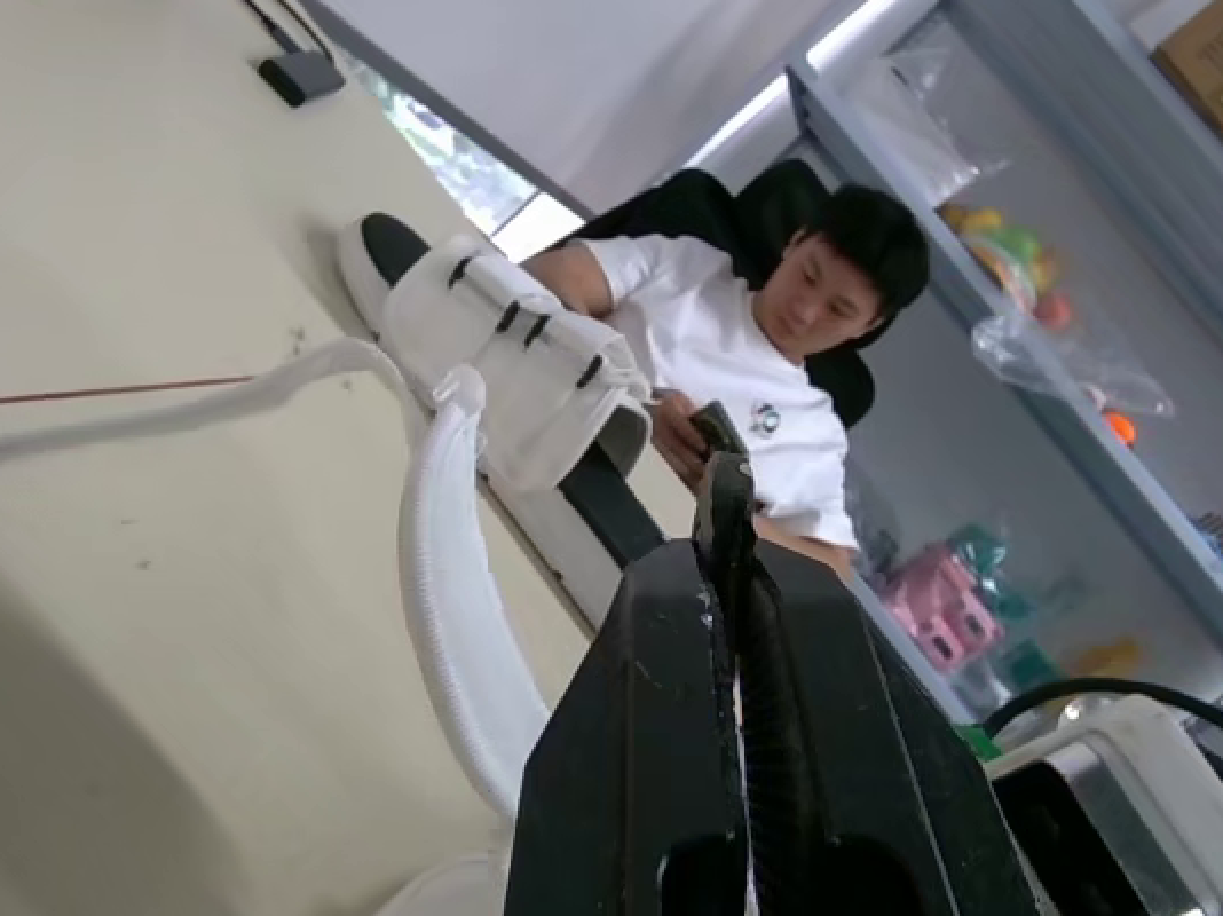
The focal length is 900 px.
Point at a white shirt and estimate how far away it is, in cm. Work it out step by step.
Pixel: (683, 305)
Edge pixels: (630, 238), (854, 546)
Size in the image = √((854 - 630)² + (546 - 238)²) = 381 px
Actual size ≈ 53.5 cm
Depth = focal length · actual size / size in the image = 900 · 53.5 / 381 = 126.4 cm
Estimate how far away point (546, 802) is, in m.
0.063
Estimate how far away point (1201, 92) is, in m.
1.315
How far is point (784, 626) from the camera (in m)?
0.076
